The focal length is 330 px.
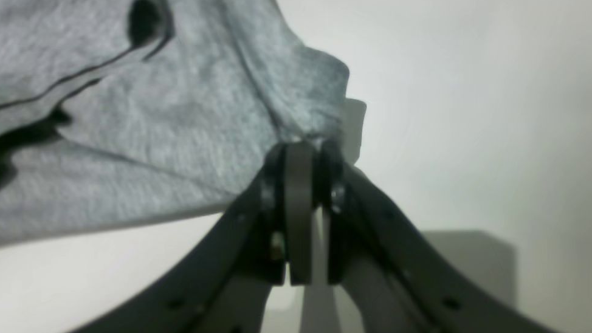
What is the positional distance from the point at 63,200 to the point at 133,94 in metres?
0.057

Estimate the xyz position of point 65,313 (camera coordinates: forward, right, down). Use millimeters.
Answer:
(172, -112, 73)

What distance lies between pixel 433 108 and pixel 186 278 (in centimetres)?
11.3

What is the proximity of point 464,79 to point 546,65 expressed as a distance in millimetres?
32

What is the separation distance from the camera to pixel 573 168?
12.0 cm

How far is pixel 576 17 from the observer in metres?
0.122

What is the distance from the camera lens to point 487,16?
131 mm

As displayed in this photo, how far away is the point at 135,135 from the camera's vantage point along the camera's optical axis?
150 mm

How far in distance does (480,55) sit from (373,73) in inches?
1.72

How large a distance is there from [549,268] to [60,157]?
0.701 feet

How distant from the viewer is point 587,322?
4.65 inches

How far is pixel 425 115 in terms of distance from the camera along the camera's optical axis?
0.134 meters

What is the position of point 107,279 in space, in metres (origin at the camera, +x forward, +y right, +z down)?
(0.166, -0.089, 0.054)

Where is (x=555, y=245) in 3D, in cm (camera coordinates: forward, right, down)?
(12.1, 10.4, 3.2)

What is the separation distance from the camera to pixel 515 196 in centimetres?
12.5

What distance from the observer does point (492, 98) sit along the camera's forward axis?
0.128 m

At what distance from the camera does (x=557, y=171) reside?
0.398 ft
